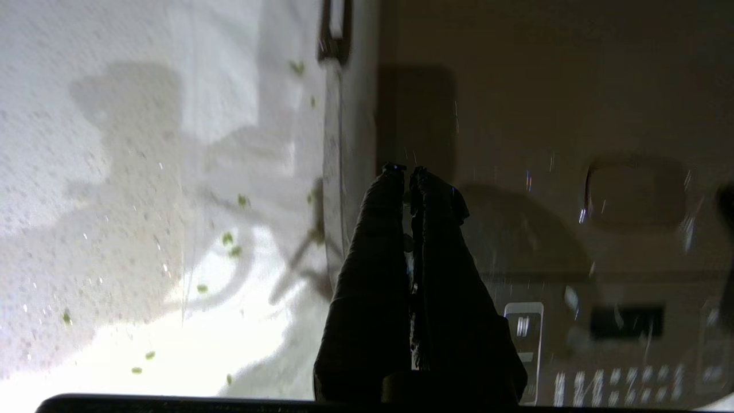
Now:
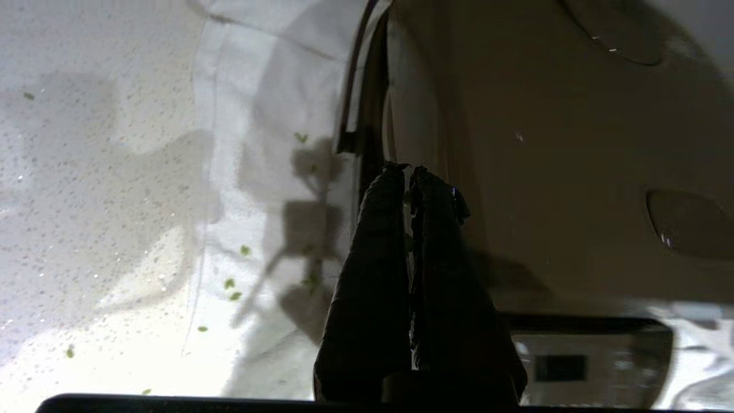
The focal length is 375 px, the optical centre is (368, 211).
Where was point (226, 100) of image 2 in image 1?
[205, 28]
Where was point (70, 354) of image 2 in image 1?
[66, 320]
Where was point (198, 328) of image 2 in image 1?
[197, 287]
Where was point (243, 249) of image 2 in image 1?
[240, 199]
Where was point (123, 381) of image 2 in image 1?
[124, 345]
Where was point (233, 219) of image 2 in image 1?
[227, 166]
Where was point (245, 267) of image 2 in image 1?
[243, 219]
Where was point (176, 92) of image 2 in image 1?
[149, 23]
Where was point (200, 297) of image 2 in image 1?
[197, 255]
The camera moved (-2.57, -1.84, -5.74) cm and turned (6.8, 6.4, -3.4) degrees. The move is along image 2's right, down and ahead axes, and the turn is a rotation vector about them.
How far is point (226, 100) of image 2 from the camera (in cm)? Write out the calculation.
In image 1: (205, 28)
Lens distortion: small
Corrected for the turn = (205, 28) rotated by (-6.8, -6.4, 3.4) degrees = (173, 62)
Disparity in x = 173 - 226 = -53 px
Pixels from centre = 173 - 368 = -195 px
Depth = (focal length * move right - pixels from centre * move ahead) / disparity = (375 * (-2.57) - (-195) * (-5.74)) / (-53) = (-963.75 - 1119.3) / (-53) = -2083.05 / (-53) = 39.3 cm
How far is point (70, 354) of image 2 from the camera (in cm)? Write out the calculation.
In image 1: (66, 320)
Lens distortion: small
Corrected for the turn = (66, 320) rotated by (-6.8, -6.4, 3.4) degrees = (-35, 363)
Disparity in x = -35 - 70 = -105 px
Pixels from centre = -35 - 368 = -403 px
Depth = (focal length * move right - pixels from centre * move ahead) / disparity = (375 * (-2.57) - (-403) * (-5.74)) / (-105) = (-963.75 - 2313.22) / (-105) = -3276.97 / (-105) = 31.2 cm
